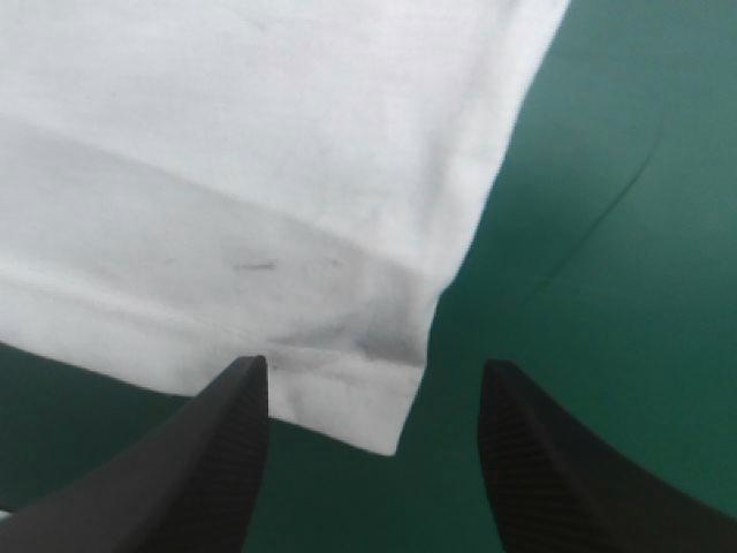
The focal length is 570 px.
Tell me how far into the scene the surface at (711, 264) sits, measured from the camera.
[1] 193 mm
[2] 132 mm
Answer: 2
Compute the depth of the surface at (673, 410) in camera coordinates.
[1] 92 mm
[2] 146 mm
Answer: 2
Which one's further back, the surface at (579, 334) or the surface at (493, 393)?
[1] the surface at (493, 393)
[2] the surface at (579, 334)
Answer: 2
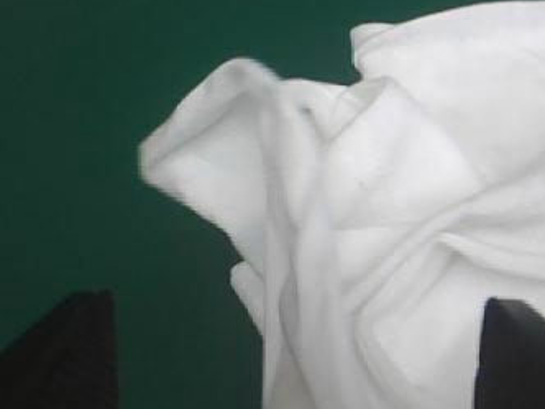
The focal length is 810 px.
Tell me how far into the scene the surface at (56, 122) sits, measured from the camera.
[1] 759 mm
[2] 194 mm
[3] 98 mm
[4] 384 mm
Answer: 4
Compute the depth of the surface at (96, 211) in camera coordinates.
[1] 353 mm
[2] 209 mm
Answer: 1
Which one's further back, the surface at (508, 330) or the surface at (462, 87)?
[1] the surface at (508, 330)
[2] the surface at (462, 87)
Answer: 2
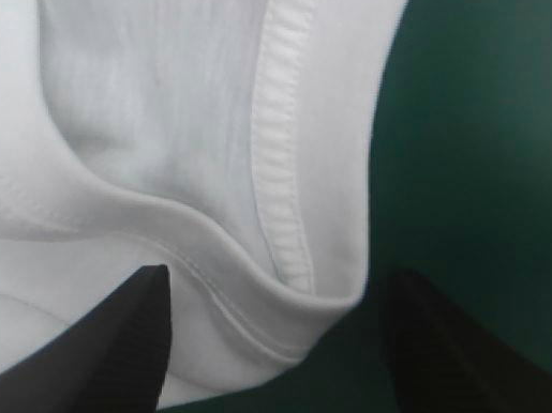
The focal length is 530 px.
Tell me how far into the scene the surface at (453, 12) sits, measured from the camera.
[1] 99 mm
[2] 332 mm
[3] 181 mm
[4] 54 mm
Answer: 1
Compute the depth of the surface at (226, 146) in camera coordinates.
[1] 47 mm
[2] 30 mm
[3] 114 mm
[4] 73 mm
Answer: 3
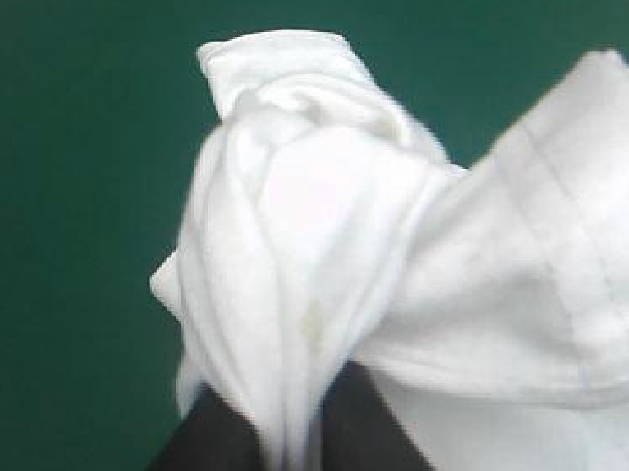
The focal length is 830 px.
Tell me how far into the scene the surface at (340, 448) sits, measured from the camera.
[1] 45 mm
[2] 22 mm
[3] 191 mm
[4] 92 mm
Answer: 4
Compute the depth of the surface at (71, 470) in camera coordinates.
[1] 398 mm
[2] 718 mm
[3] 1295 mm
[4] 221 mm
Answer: 1
